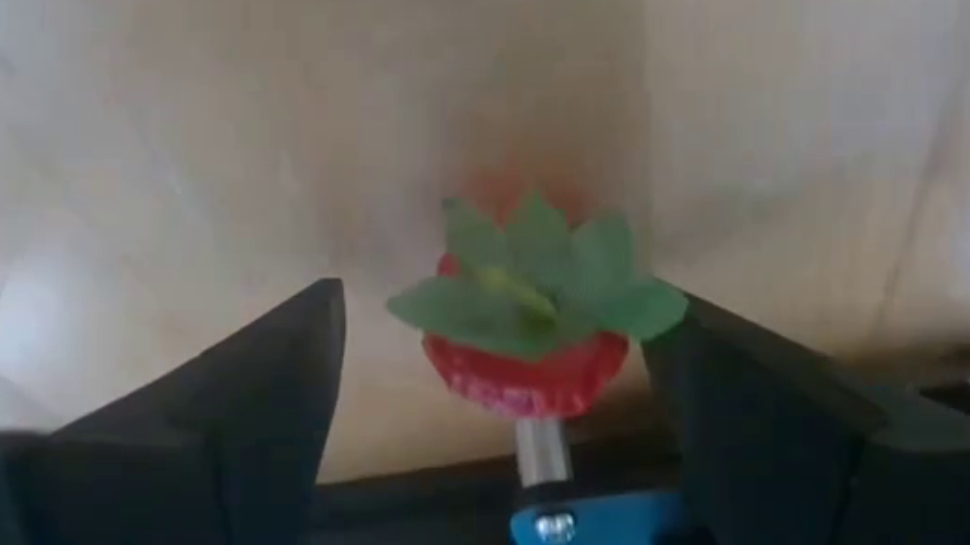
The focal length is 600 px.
The photo places the red strawberry seen at (521, 327) at a depth of 9.3 cm.
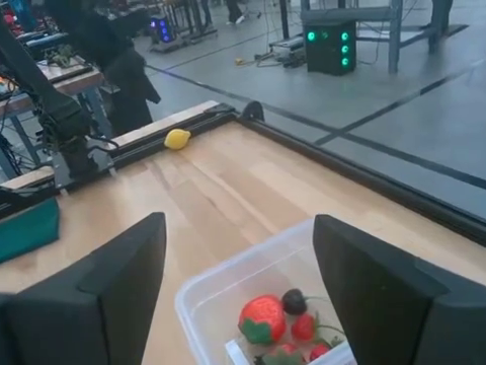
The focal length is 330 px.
The photo places the tub seen at (225, 296) at a depth of 31.4 cm.
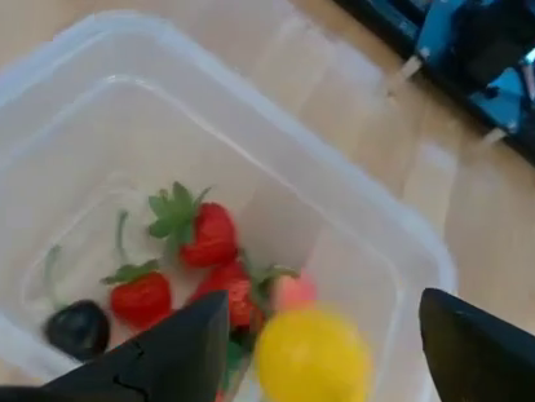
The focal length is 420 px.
The photo places the yellow lemon seen at (312, 362) at a depth of 16.5 cm.
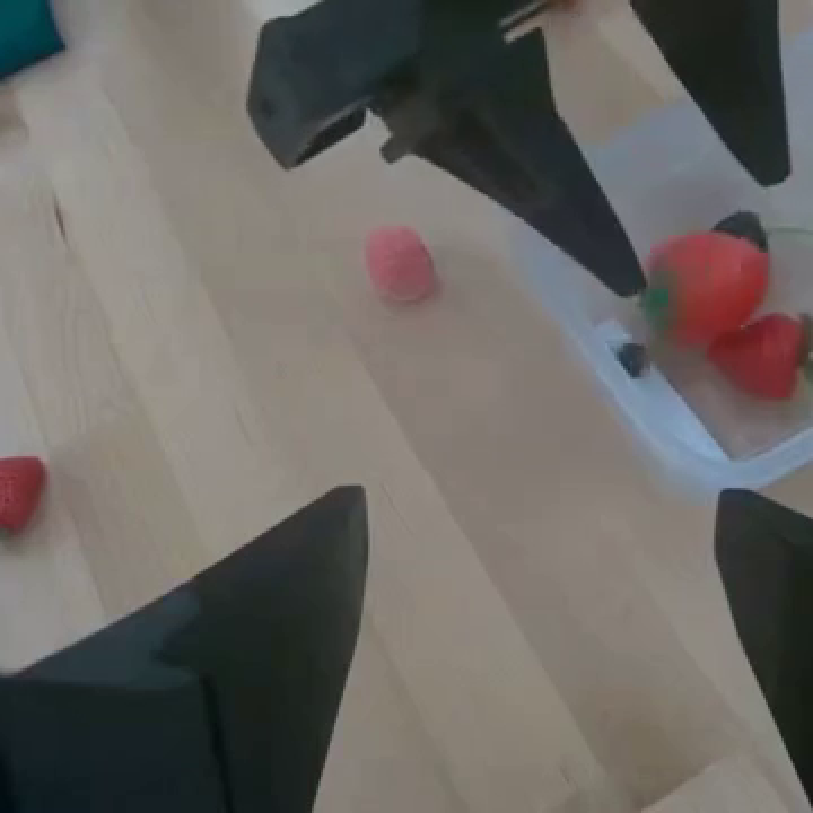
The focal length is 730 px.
The photo places the red strawberry seen at (712, 281) at a depth of 27.6 cm.
